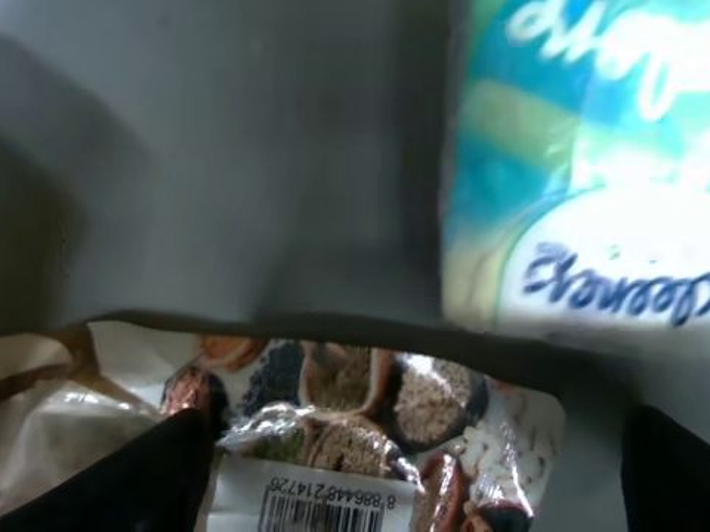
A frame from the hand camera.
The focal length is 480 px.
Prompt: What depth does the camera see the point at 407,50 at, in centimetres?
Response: Maybe 9.1 cm.

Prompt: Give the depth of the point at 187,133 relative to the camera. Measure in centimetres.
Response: It's roughly 10.4 cm from the lens.

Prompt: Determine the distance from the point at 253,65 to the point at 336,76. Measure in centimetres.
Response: I get 1.7 cm.

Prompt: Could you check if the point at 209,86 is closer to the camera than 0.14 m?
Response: yes

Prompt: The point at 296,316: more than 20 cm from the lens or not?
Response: no

